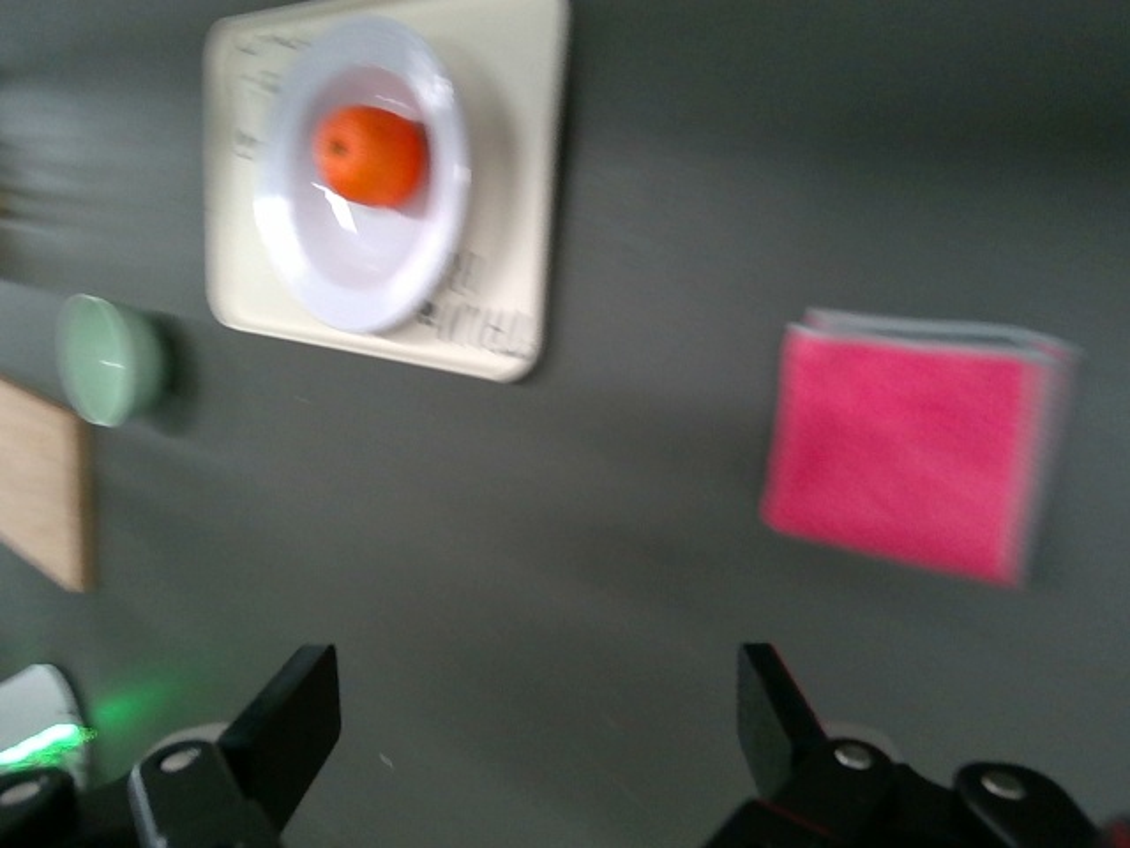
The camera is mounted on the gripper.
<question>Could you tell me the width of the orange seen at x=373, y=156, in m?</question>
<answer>approximately 0.081 metres</answer>
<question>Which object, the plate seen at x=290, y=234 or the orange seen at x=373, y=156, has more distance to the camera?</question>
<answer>the plate</answer>
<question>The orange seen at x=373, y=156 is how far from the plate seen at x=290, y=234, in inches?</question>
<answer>approximately 6.4 inches</answer>
